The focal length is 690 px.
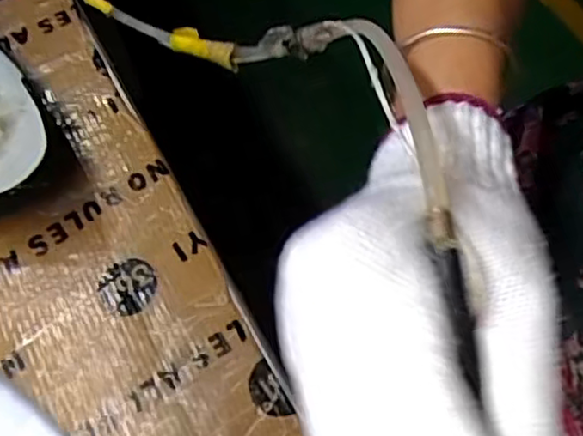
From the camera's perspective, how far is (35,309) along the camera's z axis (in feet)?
1.284

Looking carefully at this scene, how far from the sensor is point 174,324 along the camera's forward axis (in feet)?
1.257

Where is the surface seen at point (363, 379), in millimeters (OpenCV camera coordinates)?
(19, 42, 180)

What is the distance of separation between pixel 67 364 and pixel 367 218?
0.247 meters

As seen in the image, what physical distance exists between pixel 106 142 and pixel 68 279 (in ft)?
0.296

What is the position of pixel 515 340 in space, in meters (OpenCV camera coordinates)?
(0.064, 0.035, 0.193)

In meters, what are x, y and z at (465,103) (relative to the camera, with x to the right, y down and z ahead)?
(0.066, -0.044, 0.256)

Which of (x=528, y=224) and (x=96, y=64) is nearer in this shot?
(x=528, y=224)

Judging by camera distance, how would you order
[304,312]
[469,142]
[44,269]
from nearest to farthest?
1. [304,312]
2. [469,142]
3. [44,269]

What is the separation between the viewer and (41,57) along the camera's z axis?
464mm

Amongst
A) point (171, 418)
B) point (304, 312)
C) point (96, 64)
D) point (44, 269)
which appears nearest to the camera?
point (304, 312)

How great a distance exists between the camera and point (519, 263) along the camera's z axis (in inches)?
7.89

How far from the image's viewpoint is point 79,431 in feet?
1.185

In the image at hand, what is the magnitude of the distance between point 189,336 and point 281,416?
67 mm

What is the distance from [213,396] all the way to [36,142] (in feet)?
0.565

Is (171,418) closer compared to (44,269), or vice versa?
(171,418)

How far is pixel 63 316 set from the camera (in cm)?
38.9

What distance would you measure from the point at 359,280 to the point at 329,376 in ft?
0.089

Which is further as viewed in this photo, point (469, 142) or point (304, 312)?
point (469, 142)

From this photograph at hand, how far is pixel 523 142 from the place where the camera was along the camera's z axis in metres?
0.416

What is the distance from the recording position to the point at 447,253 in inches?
7.53

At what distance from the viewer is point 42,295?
15.53 inches

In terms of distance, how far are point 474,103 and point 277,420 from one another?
0.195 m
